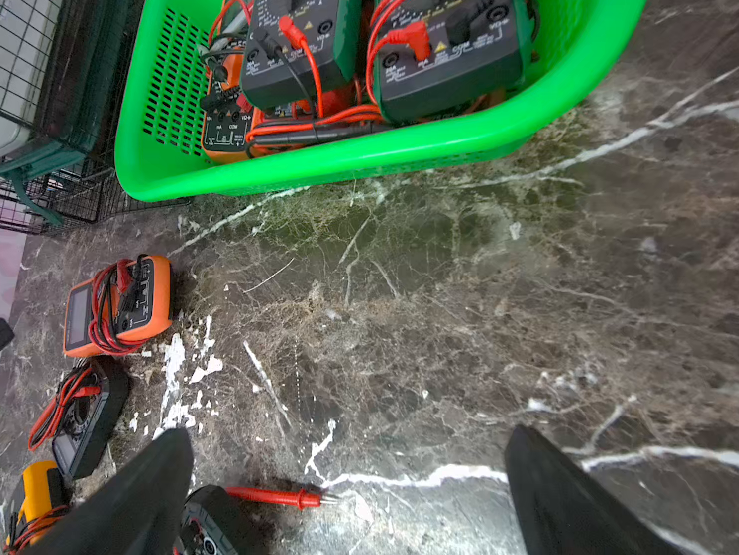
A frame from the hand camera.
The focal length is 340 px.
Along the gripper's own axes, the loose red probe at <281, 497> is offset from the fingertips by 5 cm left, 18 cm down and 9 cm forward.
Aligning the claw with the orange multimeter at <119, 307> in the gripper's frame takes 23 cm left and 11 cm down.
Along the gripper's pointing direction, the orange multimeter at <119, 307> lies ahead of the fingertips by 22 cm.
